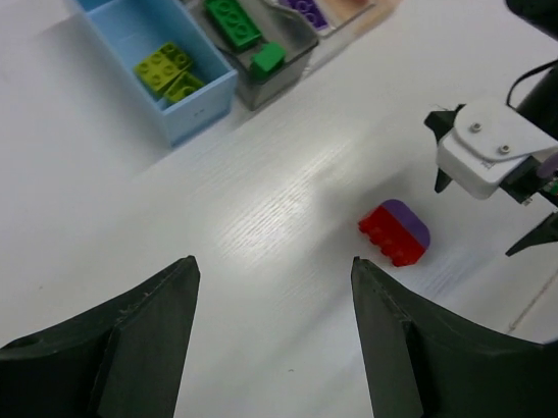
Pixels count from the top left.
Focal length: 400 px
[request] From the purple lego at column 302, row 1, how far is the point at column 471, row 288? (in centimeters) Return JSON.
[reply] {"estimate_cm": 35.6}
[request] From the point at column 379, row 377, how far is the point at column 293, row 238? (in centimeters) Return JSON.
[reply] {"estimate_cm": 28.7}
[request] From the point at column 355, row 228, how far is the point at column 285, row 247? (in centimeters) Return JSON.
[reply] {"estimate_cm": 7.6}
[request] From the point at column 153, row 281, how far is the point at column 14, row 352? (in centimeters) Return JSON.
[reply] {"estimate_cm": 5.3}
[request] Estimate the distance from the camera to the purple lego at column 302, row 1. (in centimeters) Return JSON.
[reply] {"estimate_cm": 43.4}
